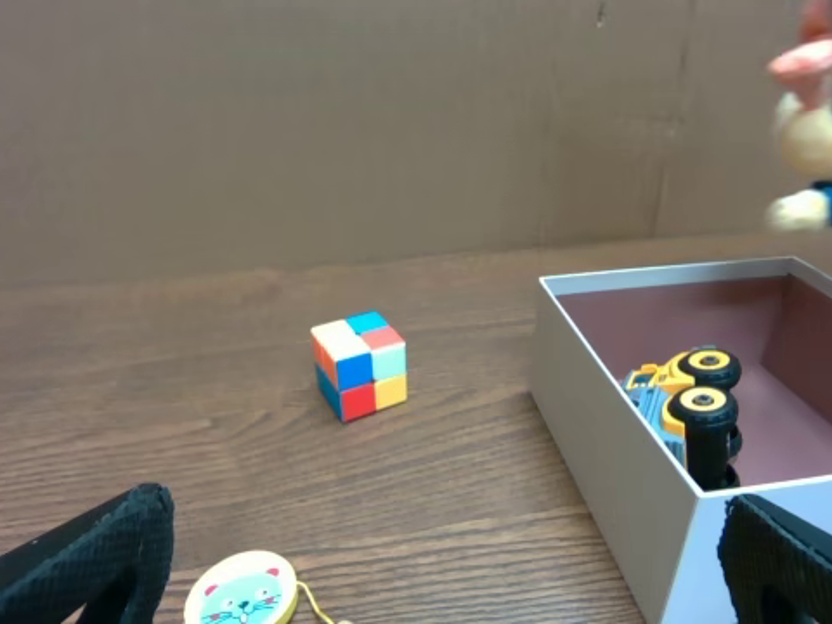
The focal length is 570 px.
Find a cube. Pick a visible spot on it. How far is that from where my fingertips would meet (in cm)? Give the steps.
Where the fingertips would meet: at (444, 513), depth ≈ 9.5 cm
Cube: at (357, 344), depth ≈ 37.1 cm
Ahead = object depth − fingertip depth = 37.1 − 9.5 = 27.6 cm
Right of the fingertips ≈ -6.0 cm
Down from the fingertips ≈ -1.4 cm
Total distance = √(ahead² + right² + down²) = √(27.6² + (-6.0)² + (-1.4)²) = 28.3 cm
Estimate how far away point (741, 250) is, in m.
0.638
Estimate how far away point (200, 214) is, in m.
0.558
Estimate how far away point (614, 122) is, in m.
0.595
